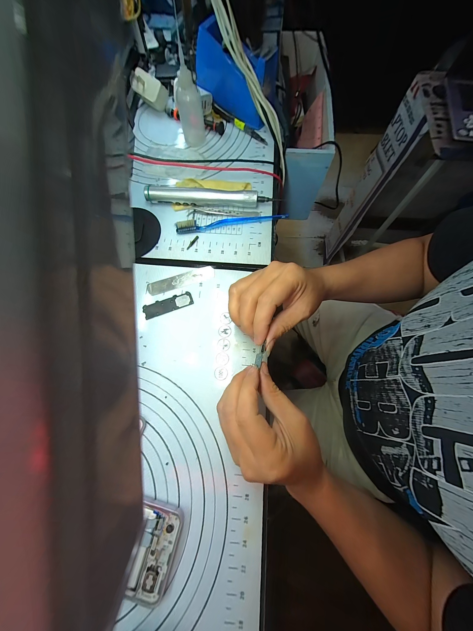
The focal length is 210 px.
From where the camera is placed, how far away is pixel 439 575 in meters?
0.214

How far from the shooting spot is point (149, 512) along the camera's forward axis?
0.215 m

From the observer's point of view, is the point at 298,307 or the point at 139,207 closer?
the point at 298,307

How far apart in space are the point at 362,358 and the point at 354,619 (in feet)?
1.720

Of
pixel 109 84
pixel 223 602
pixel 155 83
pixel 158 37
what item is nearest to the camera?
pixel 223 602

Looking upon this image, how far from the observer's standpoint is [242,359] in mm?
269

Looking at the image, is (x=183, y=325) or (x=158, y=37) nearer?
(x=183, y=325)

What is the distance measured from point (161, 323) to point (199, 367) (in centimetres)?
7.8

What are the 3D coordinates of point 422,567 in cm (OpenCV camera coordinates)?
(19.5, 26.4, 21.9)

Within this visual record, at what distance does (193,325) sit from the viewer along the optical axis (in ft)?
0.922

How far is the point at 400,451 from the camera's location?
0.252 m

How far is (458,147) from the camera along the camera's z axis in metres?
0.462

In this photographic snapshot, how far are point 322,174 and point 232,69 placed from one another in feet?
0.764

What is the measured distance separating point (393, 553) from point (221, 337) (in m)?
0.288

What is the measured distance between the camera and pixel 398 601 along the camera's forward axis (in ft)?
0.673

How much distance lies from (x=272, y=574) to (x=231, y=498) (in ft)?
1.459

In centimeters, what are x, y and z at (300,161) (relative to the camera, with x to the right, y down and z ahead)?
(12.4, -29.9, 40.5)

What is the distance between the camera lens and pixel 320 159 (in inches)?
15.80

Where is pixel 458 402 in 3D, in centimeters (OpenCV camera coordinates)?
(20.4, 8.0, 19.2)

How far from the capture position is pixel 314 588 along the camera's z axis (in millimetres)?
448

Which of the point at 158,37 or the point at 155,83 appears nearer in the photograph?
the point at 155,83

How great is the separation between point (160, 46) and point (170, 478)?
75.0 centimetres

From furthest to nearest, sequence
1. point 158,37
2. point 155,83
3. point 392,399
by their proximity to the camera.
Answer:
point 158,37
point 155,83
point 392,399
